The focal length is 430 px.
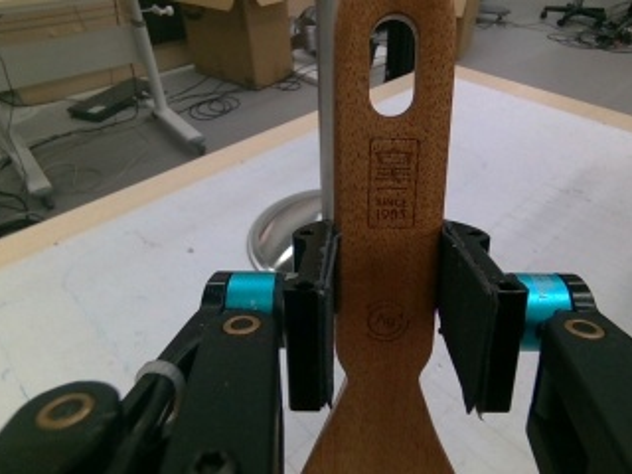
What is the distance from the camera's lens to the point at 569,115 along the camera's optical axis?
56.7 centimetres

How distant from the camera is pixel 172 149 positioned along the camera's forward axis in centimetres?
184.9

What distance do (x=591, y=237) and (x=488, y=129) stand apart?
8.64 inches

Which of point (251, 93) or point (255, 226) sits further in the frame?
point (251, 93)

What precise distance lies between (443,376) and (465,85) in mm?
522

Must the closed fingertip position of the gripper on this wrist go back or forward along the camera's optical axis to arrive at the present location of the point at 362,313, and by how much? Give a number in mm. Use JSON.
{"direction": "back", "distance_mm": 20}

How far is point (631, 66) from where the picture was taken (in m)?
2.56

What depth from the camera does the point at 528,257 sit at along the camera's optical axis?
35.5 cm

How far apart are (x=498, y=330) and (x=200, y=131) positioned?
2.04 metres

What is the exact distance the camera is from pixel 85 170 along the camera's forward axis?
173.8 cm

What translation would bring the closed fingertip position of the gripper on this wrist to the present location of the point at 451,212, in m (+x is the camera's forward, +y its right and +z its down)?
(0.294, 0.114, -0.031)

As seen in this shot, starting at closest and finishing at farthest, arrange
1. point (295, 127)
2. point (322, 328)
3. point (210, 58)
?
point (322, 328), point (295, 127), point (210, 58)

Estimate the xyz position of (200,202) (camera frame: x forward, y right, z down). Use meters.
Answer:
(0.437, -0.114, -0.035)

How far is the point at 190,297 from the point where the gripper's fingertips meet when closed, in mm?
256

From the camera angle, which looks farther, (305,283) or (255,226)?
(255,226)

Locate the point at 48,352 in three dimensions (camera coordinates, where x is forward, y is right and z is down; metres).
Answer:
(0.305, -0.182, 0.079)

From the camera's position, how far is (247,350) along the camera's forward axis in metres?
0.07

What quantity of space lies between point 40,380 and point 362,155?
29.6 cm

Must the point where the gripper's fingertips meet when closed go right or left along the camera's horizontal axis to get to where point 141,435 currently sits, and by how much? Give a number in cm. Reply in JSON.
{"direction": "left", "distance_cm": 4.0}

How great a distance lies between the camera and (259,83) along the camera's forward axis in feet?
7.68

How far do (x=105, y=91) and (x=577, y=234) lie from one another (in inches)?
95.55

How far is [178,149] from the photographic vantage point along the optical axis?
1.85 m

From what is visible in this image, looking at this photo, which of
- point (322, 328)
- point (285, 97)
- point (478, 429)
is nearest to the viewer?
point (322, 328)

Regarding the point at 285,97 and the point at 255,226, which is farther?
the point at 285,97

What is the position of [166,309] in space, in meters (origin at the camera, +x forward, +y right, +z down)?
(0.330, -0.111, 0.054)

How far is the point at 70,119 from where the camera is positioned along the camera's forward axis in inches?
82.82

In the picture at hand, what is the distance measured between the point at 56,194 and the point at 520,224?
1.67 metres
